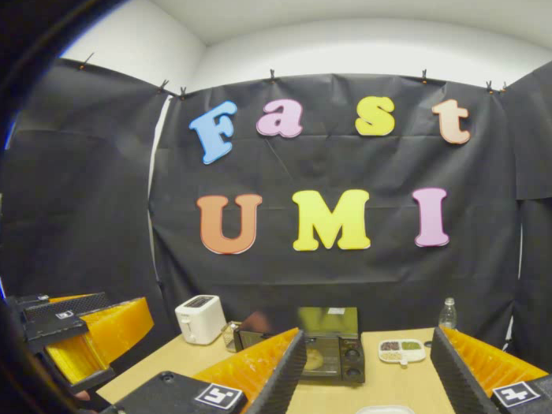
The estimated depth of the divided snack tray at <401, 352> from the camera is 0.59 metres.
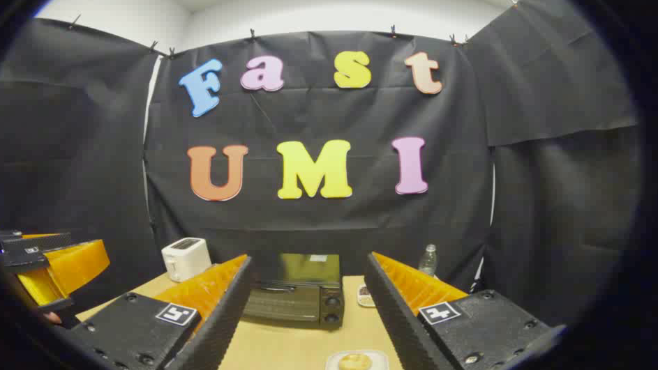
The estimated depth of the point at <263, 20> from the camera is 1.00 metres.
